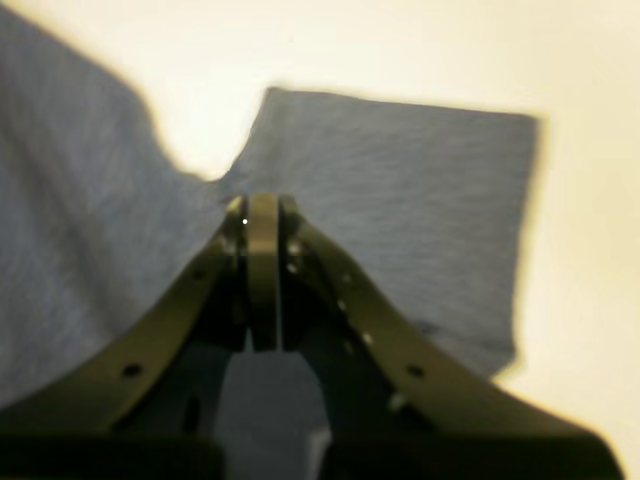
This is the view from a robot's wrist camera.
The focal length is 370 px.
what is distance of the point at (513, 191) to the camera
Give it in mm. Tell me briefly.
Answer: The point at (513, 191) sits 212 mm from the camera.
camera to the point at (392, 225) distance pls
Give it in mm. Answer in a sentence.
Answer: From the viewpoint of this photo, the point at (392, 225) is 206 mm away.
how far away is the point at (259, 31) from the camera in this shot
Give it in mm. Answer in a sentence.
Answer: Measured from the camera, the point at (259, 31) is 209 mm away.
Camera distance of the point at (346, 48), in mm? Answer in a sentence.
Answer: As far as I can tell, the point at (346, 48) is 211 mm from the camera.
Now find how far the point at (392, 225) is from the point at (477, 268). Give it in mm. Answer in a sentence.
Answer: Measured point to point, the point at (477, 268) and the point at (392, 225) are 52 mm apart.
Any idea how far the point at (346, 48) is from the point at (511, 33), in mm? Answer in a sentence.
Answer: A straight line from the point at (346, 48) to the point at (511, 33) would be 95 mm long.
